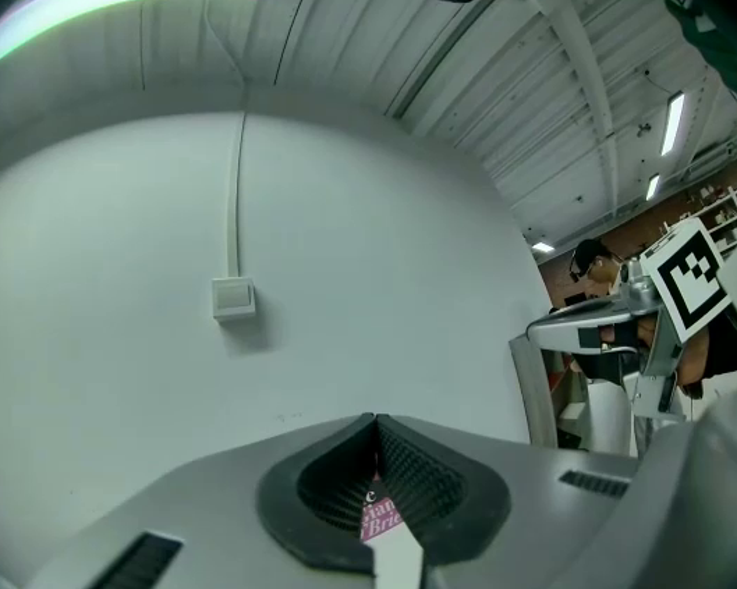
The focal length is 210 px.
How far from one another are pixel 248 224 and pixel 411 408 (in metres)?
0.652

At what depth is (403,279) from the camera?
2.175 feet

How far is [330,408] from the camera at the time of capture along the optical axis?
422mm

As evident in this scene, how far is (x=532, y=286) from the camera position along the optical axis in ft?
4.059

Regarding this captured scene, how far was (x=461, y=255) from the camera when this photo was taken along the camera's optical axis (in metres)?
0.888

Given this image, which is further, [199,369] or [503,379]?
[503,379]

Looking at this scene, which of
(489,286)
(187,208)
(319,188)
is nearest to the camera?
(187,208)

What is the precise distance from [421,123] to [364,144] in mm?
558

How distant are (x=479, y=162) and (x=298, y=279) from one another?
2.134m

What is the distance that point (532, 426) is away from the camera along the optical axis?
2.260 ft

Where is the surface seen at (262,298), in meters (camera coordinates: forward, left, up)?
(0.446, 0.240, -0.007)

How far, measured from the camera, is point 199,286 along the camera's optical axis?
0.389 meters

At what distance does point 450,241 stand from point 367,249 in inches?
17.67

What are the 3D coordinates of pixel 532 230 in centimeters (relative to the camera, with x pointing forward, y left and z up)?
(326.5, -303.9, 125.4)

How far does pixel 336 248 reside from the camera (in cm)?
58.8

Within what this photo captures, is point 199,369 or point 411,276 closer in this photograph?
point 199,369

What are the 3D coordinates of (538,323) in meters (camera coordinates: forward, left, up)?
(0.177, -0.173, -0.027)

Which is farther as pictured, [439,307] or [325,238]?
[439,307]

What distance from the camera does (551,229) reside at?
327.0 cm

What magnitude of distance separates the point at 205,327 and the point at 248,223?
28.4cm

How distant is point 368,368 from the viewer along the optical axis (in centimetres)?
49.9

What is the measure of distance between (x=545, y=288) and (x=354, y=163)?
164.6 cm

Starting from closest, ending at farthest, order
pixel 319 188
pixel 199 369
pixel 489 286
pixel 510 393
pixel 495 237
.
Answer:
pixel 199 369, pixel 319 188, pixel 510 393, pixel 489 286, pixel 495 237
